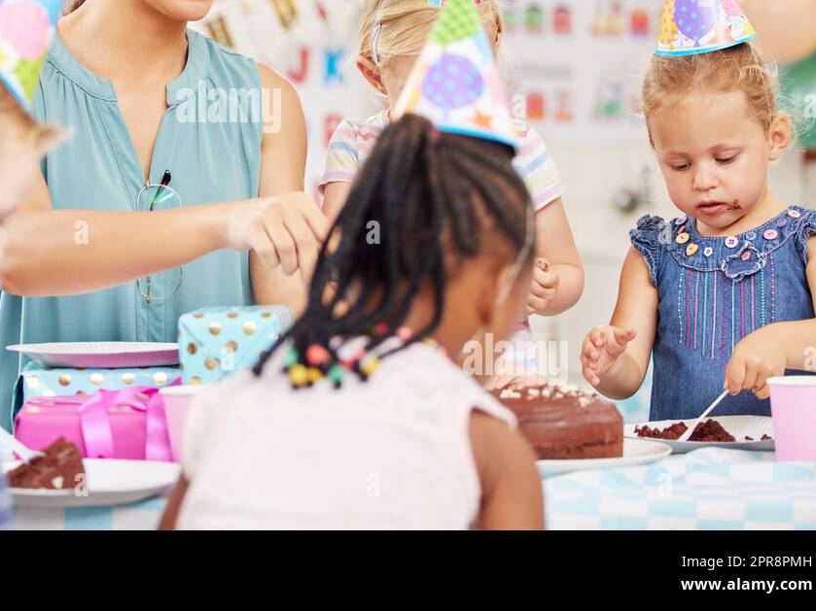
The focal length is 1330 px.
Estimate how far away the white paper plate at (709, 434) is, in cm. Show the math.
Edge pixels: (625, 434), (774, 434)
Physical span: about 15.5 cm
Span in pixels = 774 - 625 = 149 px
Distance from the camera = focal length * physical span / span in pixels = 1330 * 15.5 / 149 = 138.4 cm
